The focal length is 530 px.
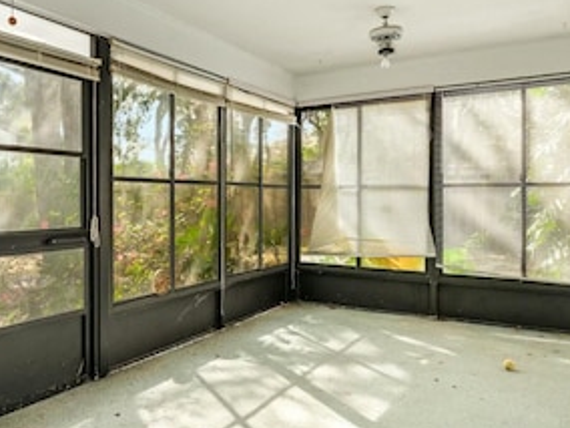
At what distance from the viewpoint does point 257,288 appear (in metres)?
5.52

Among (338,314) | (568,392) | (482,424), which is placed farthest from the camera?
(338,314)

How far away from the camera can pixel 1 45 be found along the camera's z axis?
265 centimetres

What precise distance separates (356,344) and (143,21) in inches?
121

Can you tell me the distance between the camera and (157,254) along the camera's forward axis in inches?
158

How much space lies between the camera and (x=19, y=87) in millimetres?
2827

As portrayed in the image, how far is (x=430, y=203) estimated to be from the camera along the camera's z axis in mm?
5588

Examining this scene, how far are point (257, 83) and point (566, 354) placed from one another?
355cm

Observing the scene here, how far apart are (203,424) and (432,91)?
4.06 metres

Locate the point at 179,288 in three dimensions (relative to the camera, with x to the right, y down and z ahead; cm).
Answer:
(-90, 61, 425)

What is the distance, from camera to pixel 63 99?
313 centimetres

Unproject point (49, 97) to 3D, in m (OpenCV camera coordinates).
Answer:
(-1.46, -0.72, 3.03)

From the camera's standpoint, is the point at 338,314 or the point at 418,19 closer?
the point at 418,19

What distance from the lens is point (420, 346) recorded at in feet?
14.8

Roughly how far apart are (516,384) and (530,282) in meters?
1.79

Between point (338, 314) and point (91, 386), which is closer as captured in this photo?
point (91, 386)

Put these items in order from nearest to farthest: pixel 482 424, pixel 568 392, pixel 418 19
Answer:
pixel 482 424 < pixel 568 392 < pixel 418 19

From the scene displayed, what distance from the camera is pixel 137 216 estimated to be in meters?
3.78

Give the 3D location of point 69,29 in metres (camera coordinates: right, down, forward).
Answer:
(-1.39, -1.18, 3.16)

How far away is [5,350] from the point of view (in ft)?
9.14

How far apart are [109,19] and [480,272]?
4.10 metres

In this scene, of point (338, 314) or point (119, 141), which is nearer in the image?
point (119, 141)

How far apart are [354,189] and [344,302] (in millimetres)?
1247
